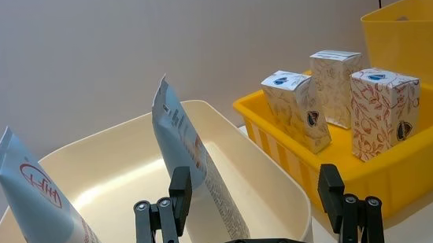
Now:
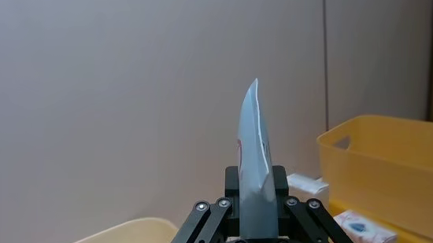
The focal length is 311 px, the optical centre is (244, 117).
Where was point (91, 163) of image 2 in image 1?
[132, 50]
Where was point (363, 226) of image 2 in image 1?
[383, 75]
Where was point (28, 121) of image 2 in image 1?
[73, 14]
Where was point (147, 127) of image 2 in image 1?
[177, 15]
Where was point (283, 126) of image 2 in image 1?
[324, 9]
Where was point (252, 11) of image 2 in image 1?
out of view
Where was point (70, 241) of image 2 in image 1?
[128, 119]
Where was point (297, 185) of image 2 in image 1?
[327, 56]
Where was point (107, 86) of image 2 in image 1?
out of view
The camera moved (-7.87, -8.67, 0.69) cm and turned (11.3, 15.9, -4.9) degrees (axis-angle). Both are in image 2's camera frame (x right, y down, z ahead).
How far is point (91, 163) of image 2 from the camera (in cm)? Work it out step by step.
In image 1: (132, 50)
Lens distortion: small
Without the rotation = (132, 50) rotated by (-11.3, -15.9, 4.9) degrees = (30, 93)
Disparity in y = 93 - 163 = -70 px
Pixels from centre = 93 - 117 = -24 px
Depth = (focal length * move down - pixels from centre * move ahead) / disparity = (311 * (-8.67) - (-24) * 0.69) / (-70) = (-2696.37 - (-16.56)) / (-70) = -2679.81 / (-70) = 38.3 cm
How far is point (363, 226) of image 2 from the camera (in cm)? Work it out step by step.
In image 1: (383, 75)
Lens distortion: small
Without the rotation = (383, 75) rotated by (-11.3, -15.9, 4.9) degrees = (289, 145)
Disparity in y = 145 - 226 = -81 px
Pixels from centre = 145 - 117 = 28 px
Depth = (focal length * move down - pixels from centre * move ahead) / disparity = (311 * (-8.67) - 28 * 0.69) / (-81) = (-2696.37 - 19.32) / (-81) = -2715.69 / (-81) = 33.5 cm
